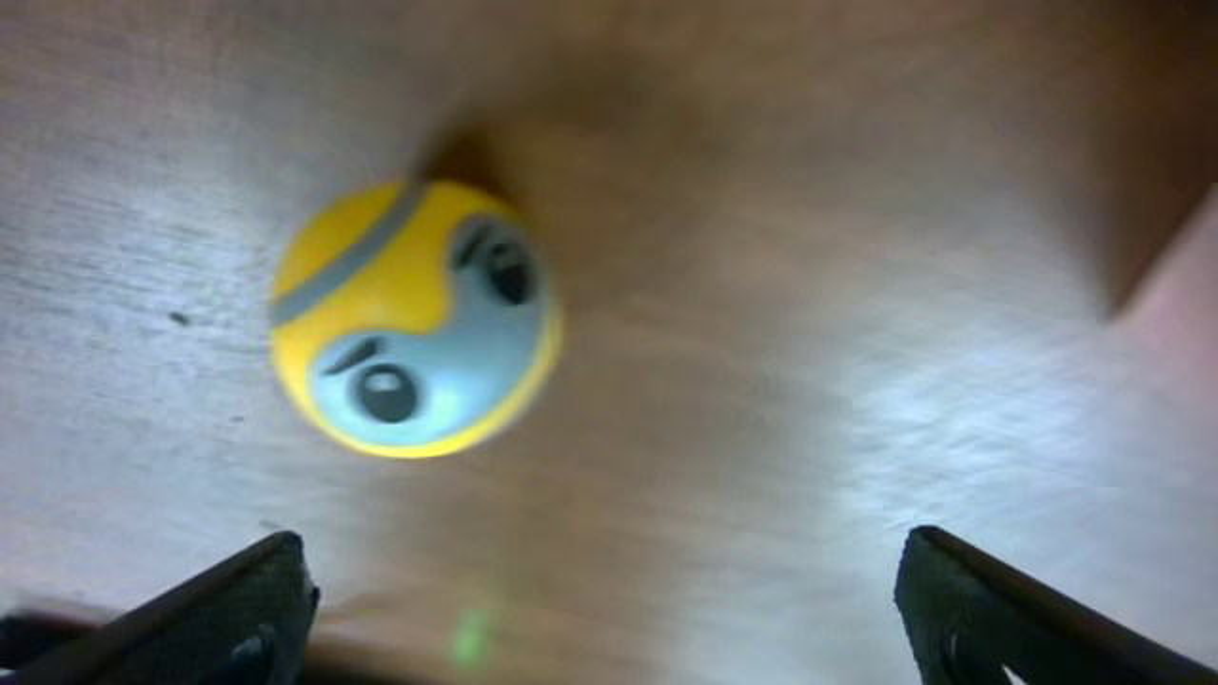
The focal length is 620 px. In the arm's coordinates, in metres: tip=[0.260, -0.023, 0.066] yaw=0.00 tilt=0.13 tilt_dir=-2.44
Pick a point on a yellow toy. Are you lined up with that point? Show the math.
Yellow toy: at (412, 307)
Going straight down, the gripper lands at: (637, 323)
Offset right in the picture ≈ -0.035 m
Offset up in the picture ≈ 0.031 m
Picture right, in the arm's axes = (cos(yaw), sin(yaw)) = (cos(0.00), sin(0.00)) = (1.000, 0.000)
Picture up, in the arm's axes = (-sin(yaw), cos(yaw)) = (0.000, 1.000)
Move = offset right · picture right + offset up · picture up = -0.035 · (1.000, 0.000) + 0.031 · (0.000, 1.000) = (-0.035, 0.031) m
Goal = tip + move = (0.260, -0.023) + (-0.035, 0.031) = (0.225, 0.008) m
Distance to move = √((-0.035)² + 0.031²) = 0.047 m
Lined up (within 0.02 m)? 0.047 ≥ 0.02, so no
